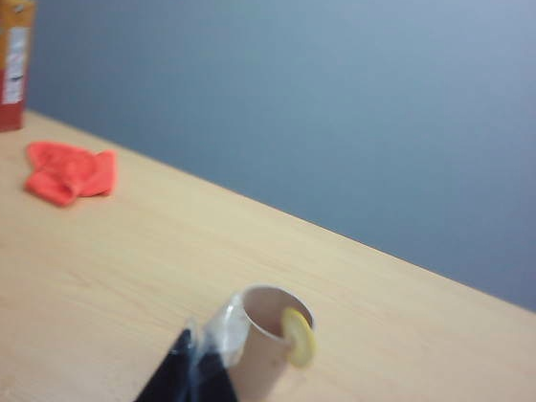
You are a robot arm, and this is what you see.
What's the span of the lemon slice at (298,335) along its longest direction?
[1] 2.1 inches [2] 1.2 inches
[1]
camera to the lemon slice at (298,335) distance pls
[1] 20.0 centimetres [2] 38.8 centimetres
[2]
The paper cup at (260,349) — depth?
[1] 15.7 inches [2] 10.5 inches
[1]
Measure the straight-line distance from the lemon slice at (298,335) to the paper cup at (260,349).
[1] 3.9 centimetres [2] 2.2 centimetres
[1]
